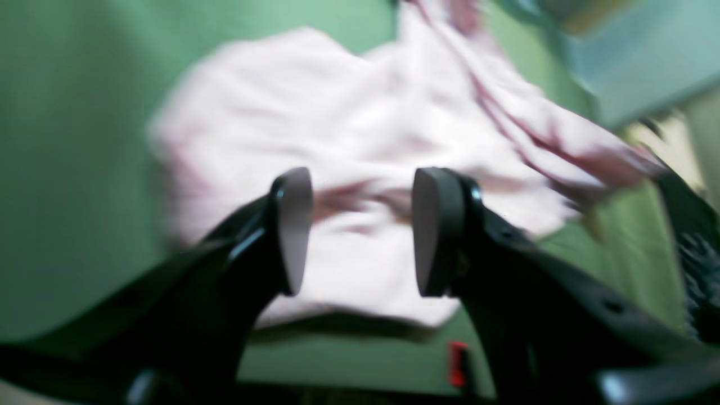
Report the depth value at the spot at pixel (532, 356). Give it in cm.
6.7

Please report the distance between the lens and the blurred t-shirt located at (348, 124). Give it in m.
0.256

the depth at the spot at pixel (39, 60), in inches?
6.3

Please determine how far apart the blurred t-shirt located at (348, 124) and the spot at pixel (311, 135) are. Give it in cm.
3.8

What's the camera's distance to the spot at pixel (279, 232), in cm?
8.8

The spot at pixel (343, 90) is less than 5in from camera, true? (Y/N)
N

